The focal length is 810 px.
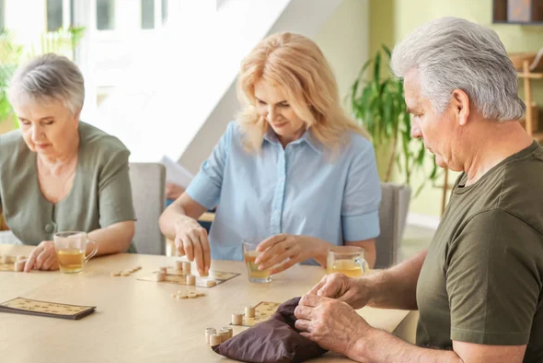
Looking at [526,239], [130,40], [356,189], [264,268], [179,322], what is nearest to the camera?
[526,239]

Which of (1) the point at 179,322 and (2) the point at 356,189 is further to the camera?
(2) the point at 356,189

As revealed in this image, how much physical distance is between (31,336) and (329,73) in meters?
1.38

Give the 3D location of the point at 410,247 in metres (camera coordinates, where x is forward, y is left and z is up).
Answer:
(6.15, -1.06, -0.50)

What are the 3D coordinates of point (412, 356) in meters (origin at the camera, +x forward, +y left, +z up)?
(1.46, -0.25, -0.31)

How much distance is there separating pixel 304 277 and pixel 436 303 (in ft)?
2.16

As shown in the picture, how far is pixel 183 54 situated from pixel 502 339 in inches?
152

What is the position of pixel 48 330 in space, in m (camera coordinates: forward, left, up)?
(1.71, 0.47, -0.31)

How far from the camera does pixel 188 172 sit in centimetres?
412

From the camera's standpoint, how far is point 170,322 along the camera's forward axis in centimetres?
176

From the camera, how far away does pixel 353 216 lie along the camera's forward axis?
261 centimetres

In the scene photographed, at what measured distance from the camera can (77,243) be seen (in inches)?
88.2

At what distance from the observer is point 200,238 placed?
7.27 feet

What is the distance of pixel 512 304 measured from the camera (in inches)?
52.8

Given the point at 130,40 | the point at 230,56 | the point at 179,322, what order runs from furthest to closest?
the point at 130,40, the point at 230,56, the point at 179,322

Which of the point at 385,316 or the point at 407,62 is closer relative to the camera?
the point at 407,62

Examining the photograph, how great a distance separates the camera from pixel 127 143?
484 cm

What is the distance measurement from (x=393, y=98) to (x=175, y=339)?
4.12m

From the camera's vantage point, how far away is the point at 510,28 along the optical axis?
20.8 ft

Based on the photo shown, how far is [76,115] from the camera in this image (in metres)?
2.67

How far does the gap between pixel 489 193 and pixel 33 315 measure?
103cm

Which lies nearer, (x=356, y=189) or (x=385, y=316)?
(x=385, y=316)

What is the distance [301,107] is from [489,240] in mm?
1288
